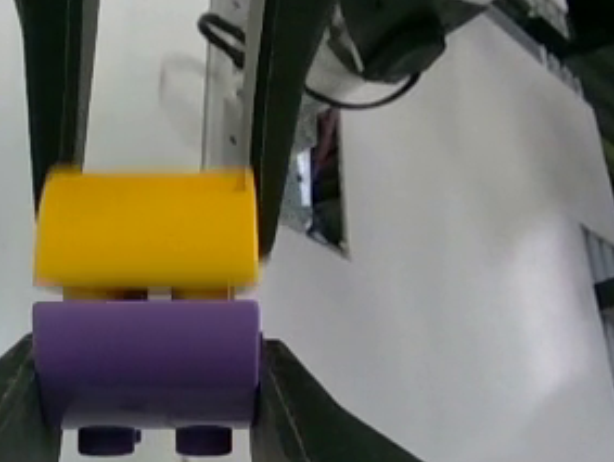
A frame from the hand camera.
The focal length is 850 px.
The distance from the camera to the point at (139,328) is 119 mm.
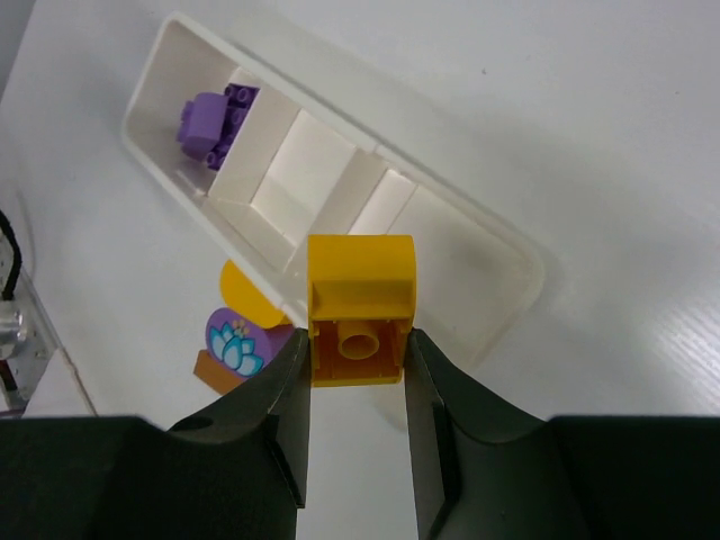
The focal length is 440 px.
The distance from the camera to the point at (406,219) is 260 mm.
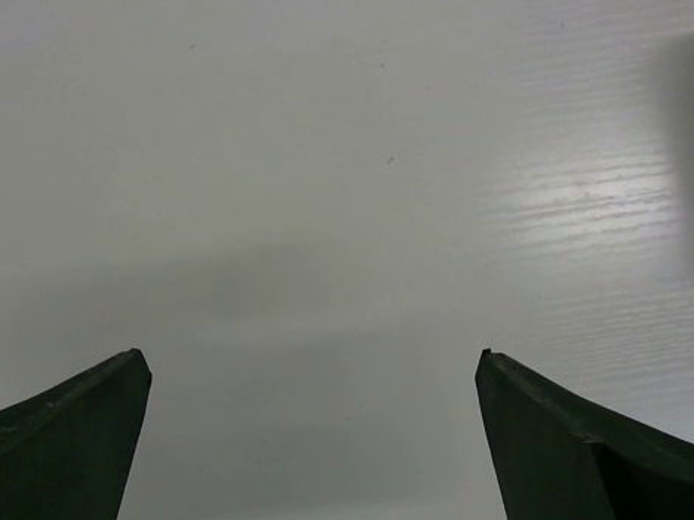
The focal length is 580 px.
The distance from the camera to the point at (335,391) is 256 mm.
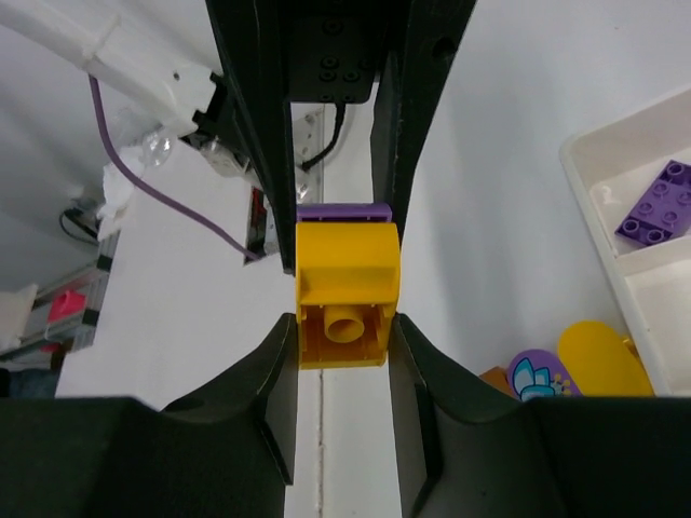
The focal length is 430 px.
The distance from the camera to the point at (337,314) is 136 mm.
